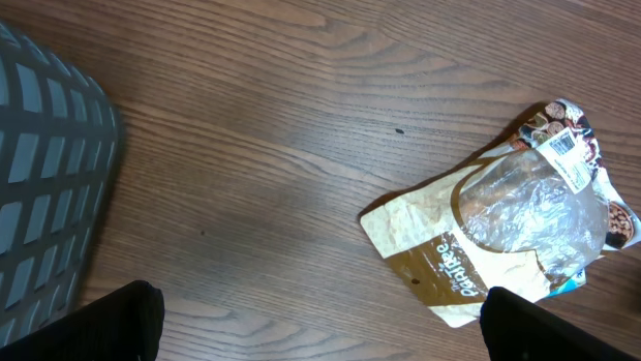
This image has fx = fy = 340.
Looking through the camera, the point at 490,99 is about 32.8 centimeters away.
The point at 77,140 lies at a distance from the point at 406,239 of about 25.6 centimeters.
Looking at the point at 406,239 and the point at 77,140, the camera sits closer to the point at 77,140.
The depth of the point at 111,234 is 30.0 centimeters.
